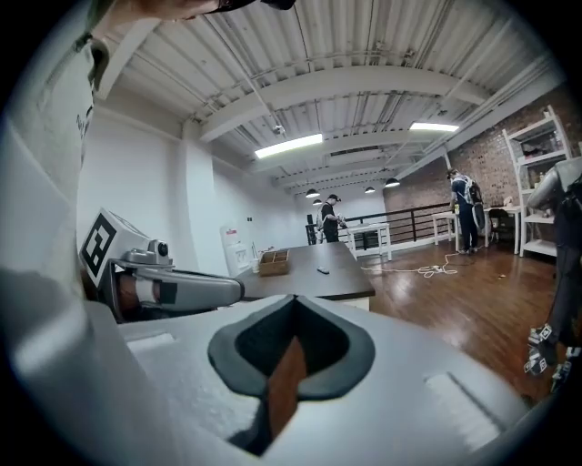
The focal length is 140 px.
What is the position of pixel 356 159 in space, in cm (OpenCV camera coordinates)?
(179.0, -197.6, 349.0)

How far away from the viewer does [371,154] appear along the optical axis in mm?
3212

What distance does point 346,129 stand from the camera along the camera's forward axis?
2551 mm

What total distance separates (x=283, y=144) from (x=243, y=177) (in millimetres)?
1513

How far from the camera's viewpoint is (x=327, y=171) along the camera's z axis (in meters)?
4.290

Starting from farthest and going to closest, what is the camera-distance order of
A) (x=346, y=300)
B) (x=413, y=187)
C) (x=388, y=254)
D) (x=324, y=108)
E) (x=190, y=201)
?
(x=413, y=187), (x=388, y=254), (x=324, y=108), (x=190, y=201), (x=346, y=300)

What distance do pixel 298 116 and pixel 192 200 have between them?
2227mm

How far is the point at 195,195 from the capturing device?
1.602 m

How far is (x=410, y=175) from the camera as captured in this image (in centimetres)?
376.8

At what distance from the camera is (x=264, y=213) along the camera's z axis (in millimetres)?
3822

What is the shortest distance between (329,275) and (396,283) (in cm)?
163.5

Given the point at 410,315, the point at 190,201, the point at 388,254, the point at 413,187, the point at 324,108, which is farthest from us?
the point at 413,187

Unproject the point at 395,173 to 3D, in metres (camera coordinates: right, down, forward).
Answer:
(3.679, -2.031, 4.166)

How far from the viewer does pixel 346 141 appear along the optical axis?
2.775 m

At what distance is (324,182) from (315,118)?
276.3 centimetres

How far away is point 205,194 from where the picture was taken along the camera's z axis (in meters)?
1.756

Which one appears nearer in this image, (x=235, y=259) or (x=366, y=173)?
(x=235, y=259)

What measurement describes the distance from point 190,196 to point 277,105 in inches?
64.57

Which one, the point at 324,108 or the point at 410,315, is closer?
the point at 410,315

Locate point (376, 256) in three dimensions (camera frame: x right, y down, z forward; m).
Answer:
(1.945, 0.635, 2.926)

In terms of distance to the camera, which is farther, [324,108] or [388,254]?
[388,254]

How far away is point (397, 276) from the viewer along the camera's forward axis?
1.762 metres

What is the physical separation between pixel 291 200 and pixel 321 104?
3525 millimetres
